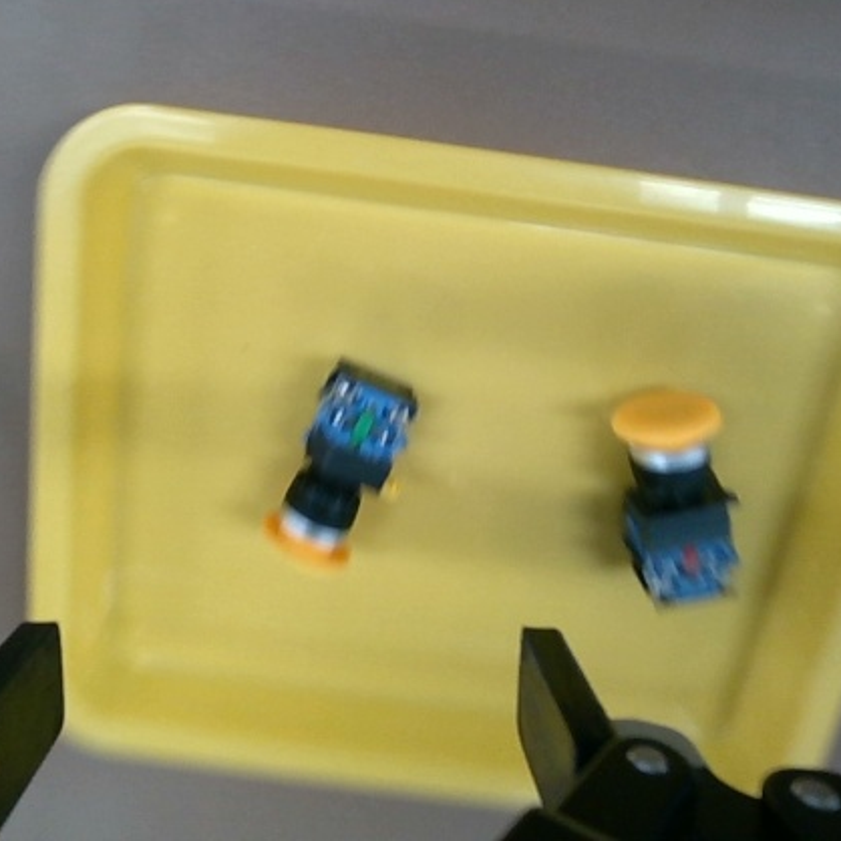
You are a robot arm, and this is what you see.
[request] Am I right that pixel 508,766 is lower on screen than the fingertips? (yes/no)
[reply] Yes.
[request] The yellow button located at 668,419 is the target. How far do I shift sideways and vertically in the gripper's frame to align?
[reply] 5.2 inches to the right; 0.9 inches up.
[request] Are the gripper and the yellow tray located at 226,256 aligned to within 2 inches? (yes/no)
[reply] No.
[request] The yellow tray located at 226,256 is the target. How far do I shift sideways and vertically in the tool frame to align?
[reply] 1.4 inches to the left; 3.3 inches up.
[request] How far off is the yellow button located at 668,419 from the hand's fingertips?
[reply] 7.3 inches.
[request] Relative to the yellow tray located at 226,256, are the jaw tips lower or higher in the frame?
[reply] Lower.
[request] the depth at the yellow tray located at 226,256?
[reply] 11.9 inches.
